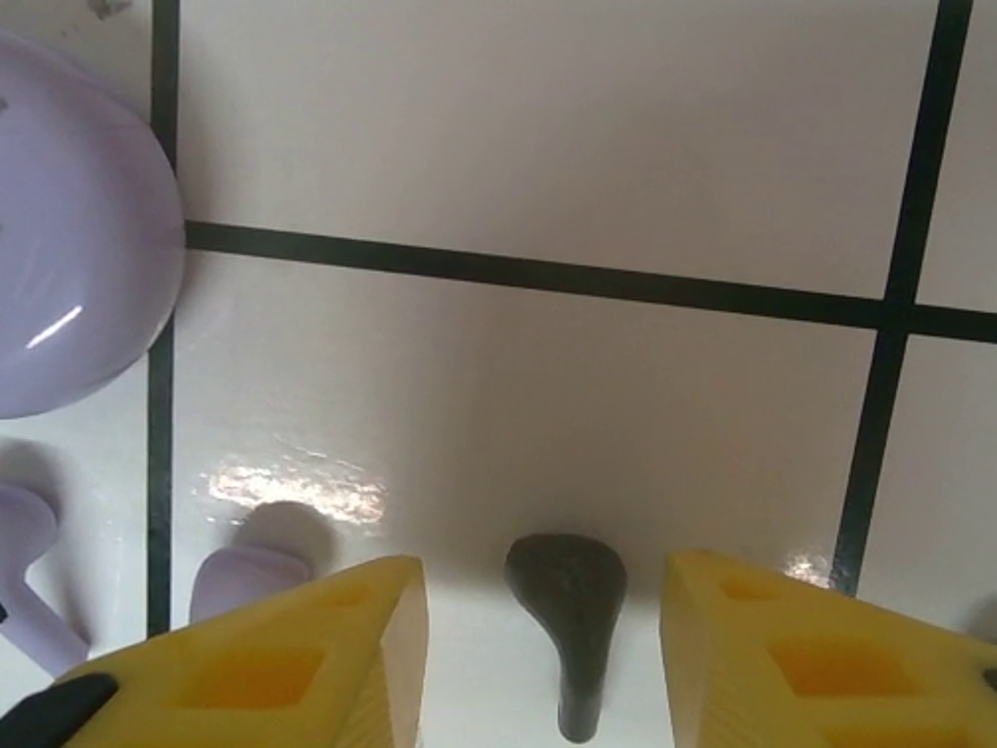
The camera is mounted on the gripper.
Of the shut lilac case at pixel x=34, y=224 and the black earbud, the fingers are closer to the black earbud.
